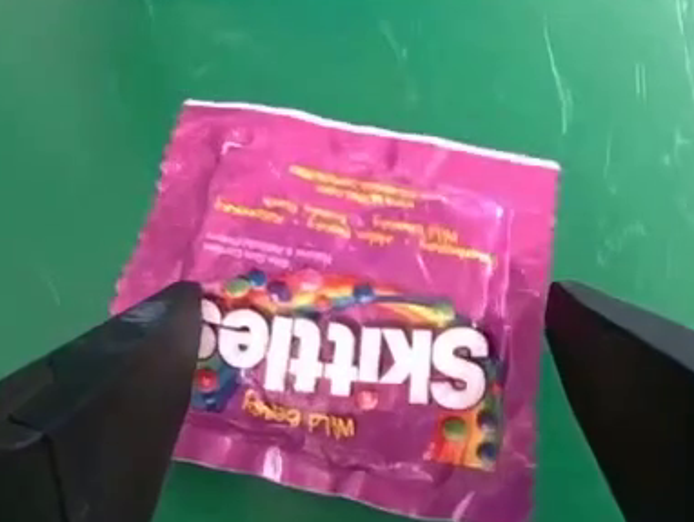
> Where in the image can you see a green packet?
I can't spot any green packet.
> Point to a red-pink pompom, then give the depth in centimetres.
This photo doesn't show any red-pink pompom.
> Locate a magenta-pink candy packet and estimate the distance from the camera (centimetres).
(364, 317), 10.3 centimeters
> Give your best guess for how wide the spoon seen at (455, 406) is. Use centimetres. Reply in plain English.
I can't find the spoon in this picture.
